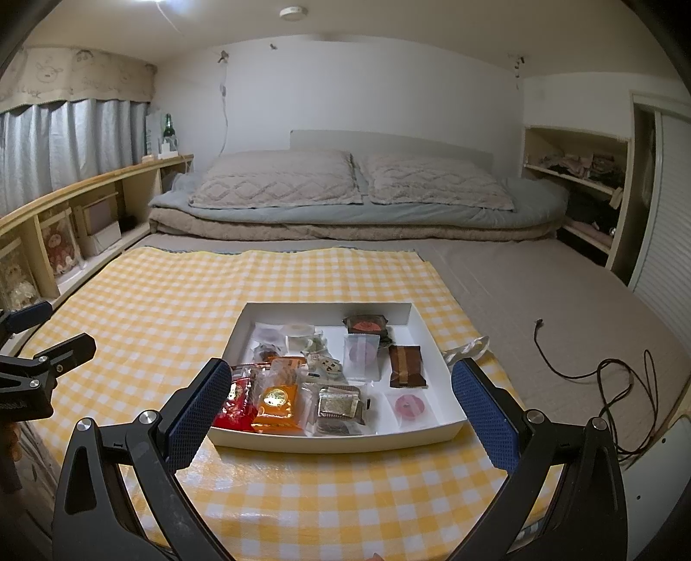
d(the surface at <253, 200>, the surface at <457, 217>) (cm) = 78.5
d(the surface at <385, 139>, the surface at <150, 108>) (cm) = 135.1
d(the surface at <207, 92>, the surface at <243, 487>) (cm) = 157.8
